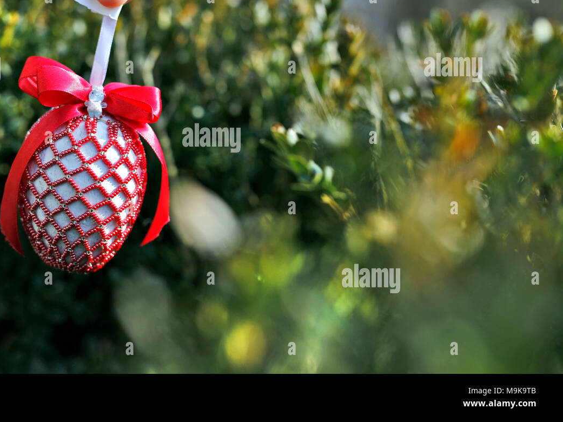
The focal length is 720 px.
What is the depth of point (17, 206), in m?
0.401
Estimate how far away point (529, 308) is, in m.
0.241
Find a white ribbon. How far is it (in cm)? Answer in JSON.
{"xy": [106, 12], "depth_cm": 38.5}
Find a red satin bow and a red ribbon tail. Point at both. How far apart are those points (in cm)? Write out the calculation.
Red satin bow: pixel (71, 106), depth ≈ 38.8 cm
Red ribbon tail: pixel (20, 168), depth ≈ 38.3 cm
Offset in the image plane ≈ 4.2 cm
Depth offset = 38.8 - 38.3 = 0.5 cm
Distance = sqrt(offset in the image plane^2 + depth offset^2) = sqrt(4.2^2 + 0.5^2) = 4.2 cm
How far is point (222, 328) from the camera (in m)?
0.262
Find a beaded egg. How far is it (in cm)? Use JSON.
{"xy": [82, 192], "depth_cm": 37.7}
